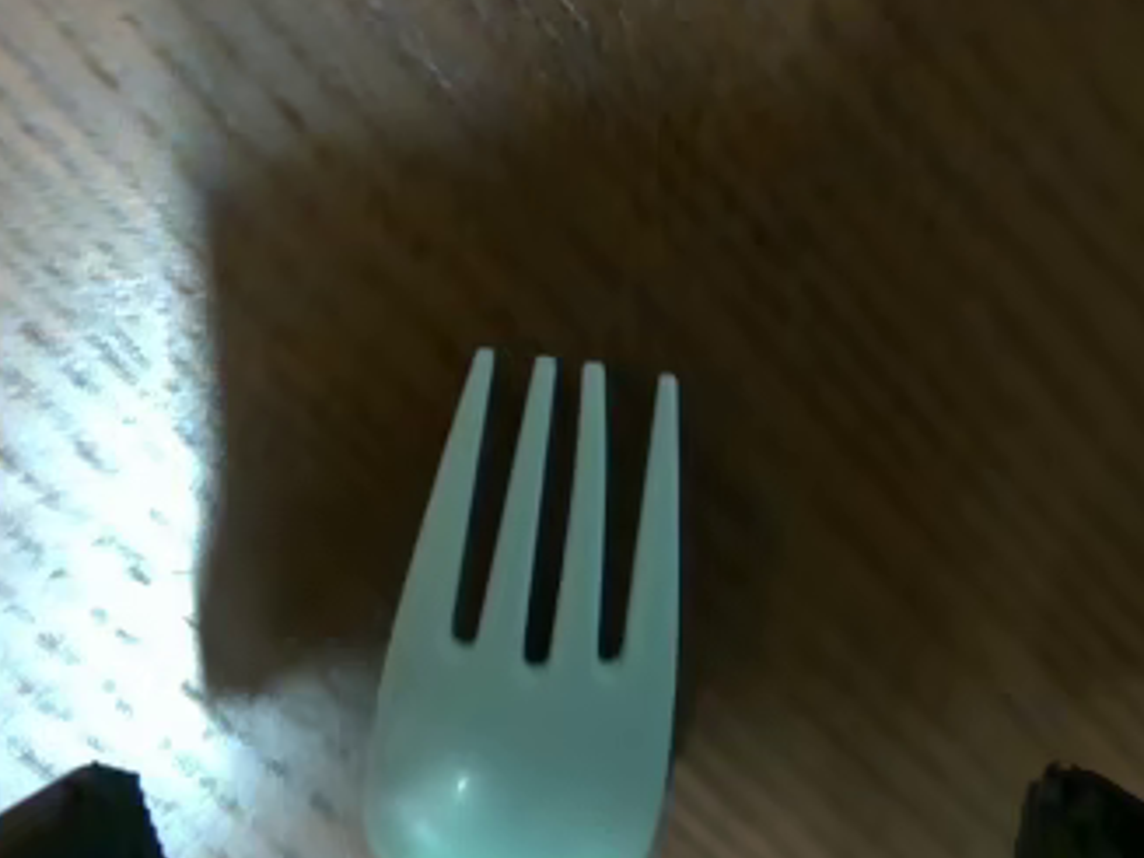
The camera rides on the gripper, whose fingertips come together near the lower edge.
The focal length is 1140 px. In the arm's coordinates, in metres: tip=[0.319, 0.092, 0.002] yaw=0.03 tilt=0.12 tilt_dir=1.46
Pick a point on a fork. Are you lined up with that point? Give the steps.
Fork: pixel (519, 747)
Where the gripper would land: (560, 831)
Gap right in the image ≈ -0.003 m
Gap up in the image ≈ 0.008 m
Image right, in the arm's axes = (cos(yaw), sin(yaw)) = (cos(0.03), sin(0.03)) = (1.000, 0.030)
Image up, in the arm's axes = (-sin(yaw), cos(yaw)) = (-0.030, 1.000)
Move = gap right · image right + gap up · image up = -0.003 · (1.000, 0.030) + 0.008 · (-0.030, 1.000) = (-0.003, 0.008) m
New position = tip + move = (0.319, 0.092) + (-0.003, 0.008) = (0.316, 0.100) m
Length of the move = √((-0.003)² + 0.008²) = 0.009 m
Lined up (within 0.02 m)? 0.009 < 0.02, so yes
